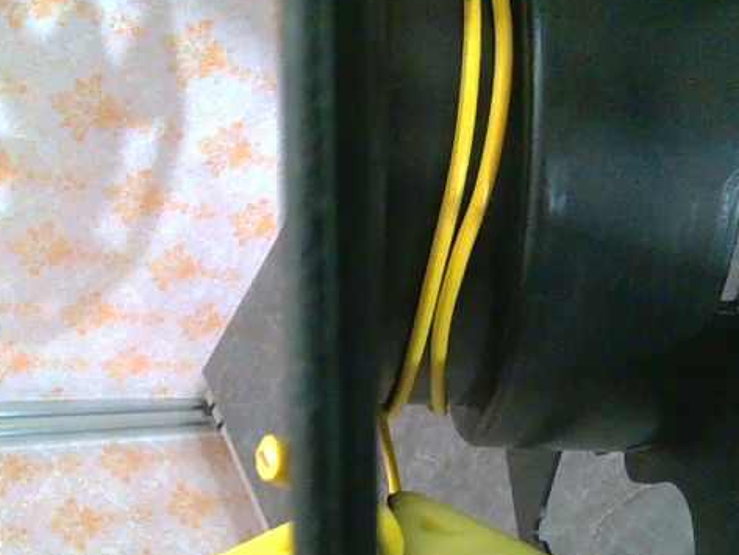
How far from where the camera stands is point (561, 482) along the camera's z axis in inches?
15.79

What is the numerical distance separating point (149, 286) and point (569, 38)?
0.603m

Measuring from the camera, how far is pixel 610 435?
0.115 metres

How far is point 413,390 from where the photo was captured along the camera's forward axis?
0.367 ft

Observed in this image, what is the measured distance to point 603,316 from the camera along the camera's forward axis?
0.318ft

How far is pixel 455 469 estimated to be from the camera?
1.522 feet

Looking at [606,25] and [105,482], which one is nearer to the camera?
[606,25]

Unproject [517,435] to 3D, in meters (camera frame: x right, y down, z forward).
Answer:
(0.028, 0.030, 0.116)

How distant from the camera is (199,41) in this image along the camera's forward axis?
1.628 ft

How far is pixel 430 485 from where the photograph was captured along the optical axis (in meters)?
0.480

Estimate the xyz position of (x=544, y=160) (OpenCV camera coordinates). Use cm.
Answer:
(2.5, -1.7, 9.0)

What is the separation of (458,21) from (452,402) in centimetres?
6.8

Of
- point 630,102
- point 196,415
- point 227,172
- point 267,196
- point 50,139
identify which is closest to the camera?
point 630,102

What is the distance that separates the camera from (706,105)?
0.092 m

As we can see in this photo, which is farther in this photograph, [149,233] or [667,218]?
[149,233]

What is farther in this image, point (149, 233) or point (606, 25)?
point (149, 233)

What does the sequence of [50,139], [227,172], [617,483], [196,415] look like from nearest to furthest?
1. [617,483]
2. [50,139]
3. [227,172]
4. [196,415]

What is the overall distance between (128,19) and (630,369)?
46.9 centimetres

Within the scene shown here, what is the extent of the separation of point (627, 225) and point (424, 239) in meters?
0.031

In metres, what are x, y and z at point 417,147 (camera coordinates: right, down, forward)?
(0.007, -0.020, 0.094)

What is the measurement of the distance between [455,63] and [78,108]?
469 mm

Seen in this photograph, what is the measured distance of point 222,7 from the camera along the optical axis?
1.600 feet

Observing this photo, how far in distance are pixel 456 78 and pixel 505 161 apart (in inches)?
0.58
